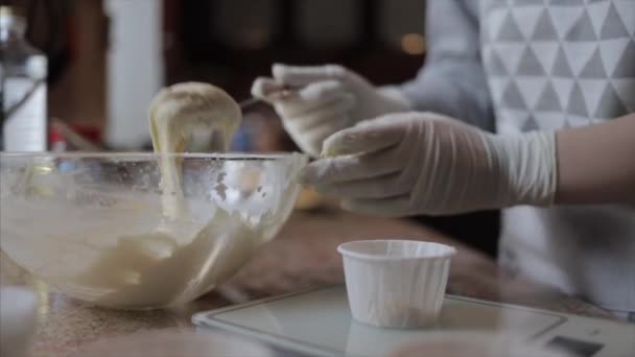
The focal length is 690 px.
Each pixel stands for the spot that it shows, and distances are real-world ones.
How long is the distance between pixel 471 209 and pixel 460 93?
1.40 feet

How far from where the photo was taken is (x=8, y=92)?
1.21 m

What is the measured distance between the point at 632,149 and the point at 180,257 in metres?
0.50

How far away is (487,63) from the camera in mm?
1134

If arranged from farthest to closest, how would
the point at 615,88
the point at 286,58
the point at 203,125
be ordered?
1. the point at 286,58
2. the point at 615,88
3. the point at 203,125

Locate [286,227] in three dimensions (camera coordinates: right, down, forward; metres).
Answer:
(-0.07, 0.11, 1.58)

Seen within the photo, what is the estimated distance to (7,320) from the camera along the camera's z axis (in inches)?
18.1

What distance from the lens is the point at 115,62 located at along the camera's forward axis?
15.5 ft

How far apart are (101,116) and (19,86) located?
76cm

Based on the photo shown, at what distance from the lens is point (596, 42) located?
915mm

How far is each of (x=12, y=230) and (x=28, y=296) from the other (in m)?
0.21

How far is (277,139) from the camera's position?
8.14ft

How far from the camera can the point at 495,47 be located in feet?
3.60

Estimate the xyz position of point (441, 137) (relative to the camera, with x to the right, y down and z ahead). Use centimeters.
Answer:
(14, -5, 80)

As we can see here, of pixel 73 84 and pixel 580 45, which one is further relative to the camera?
pixel 73 84

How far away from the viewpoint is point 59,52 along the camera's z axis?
64.1 inches

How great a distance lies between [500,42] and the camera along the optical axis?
108 centimetres

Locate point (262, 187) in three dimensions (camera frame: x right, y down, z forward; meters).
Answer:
(-0.06, 0.01, 0.71)

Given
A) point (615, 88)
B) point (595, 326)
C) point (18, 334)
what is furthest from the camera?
point (615, 88)

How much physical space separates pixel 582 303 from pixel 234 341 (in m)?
0.54

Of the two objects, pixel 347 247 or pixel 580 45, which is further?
pixel 580 45

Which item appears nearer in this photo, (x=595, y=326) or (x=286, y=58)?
(x=595, y=326)

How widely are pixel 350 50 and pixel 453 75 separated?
3.42 meters
